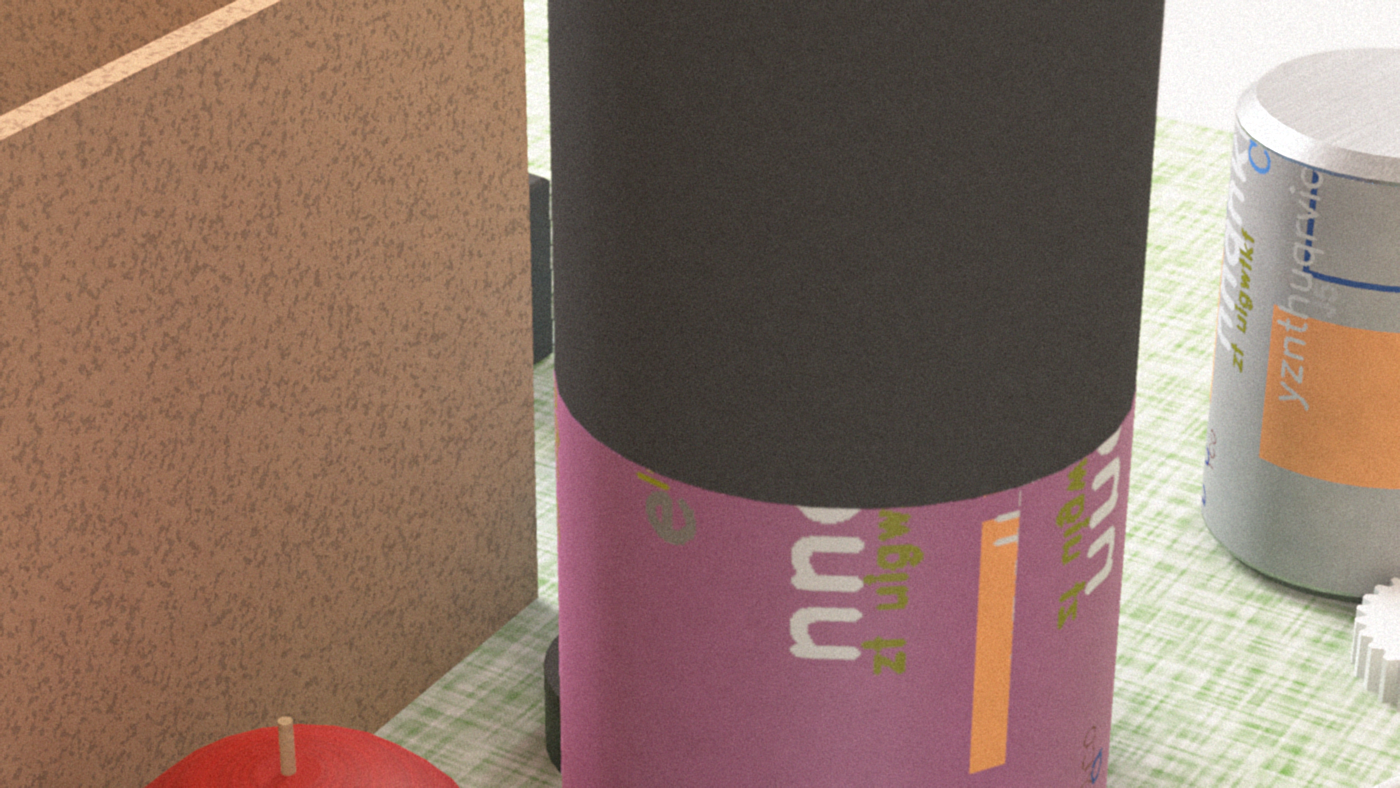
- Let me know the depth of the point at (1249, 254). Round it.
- ~69 centimeters
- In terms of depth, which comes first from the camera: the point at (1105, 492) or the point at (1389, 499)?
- The point at (1105, 492)
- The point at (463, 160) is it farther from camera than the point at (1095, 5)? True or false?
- True
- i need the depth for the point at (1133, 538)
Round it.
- ~74 centimeters
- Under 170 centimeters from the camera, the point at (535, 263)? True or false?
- True
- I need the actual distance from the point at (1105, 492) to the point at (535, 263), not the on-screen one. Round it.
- ~36 centimeters
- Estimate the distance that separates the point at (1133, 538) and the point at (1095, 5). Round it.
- ~34 centimeters
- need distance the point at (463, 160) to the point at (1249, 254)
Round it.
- ~18 centimeters
